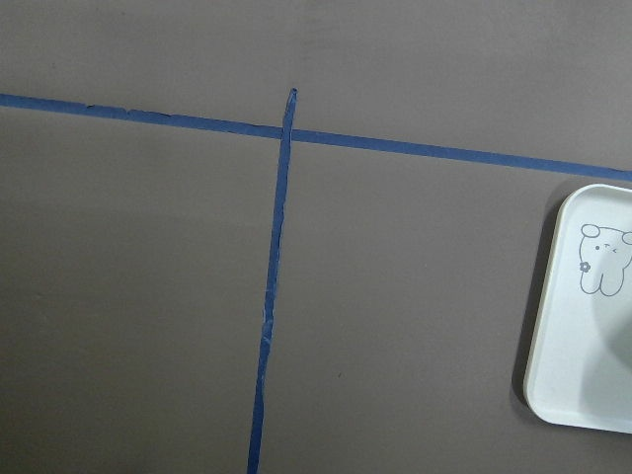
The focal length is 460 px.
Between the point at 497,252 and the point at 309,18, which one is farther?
the point at 497,252

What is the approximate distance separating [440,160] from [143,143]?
25.7 cm

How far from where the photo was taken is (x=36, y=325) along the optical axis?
15.50 inches

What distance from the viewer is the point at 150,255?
0.396 m

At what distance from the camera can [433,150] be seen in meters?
0.406

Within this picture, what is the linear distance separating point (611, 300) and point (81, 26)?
1.729 feet

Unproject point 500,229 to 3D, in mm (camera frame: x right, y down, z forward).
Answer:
(166, -9, 416)

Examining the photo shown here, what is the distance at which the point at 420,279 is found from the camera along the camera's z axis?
414 mm

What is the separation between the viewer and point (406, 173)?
406mm

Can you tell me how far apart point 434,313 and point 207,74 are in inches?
11.36

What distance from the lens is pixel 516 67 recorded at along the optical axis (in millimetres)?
405

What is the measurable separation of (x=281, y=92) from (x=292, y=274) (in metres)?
0.157

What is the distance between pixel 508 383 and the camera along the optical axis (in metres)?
0.428

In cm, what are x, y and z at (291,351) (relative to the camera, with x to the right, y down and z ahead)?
(-2.2, 10.0, 41.1)

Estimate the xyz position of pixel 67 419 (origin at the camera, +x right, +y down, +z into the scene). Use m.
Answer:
(-0.219, 0.158, 0.402)

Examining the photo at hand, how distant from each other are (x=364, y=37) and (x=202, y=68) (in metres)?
0.140

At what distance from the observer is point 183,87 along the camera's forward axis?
0.387m

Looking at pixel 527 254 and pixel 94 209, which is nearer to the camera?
pixel 94 209

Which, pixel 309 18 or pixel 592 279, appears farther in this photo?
pixel 592 279

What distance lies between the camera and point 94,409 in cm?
40.3

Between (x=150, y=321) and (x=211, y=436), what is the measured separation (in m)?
0.118
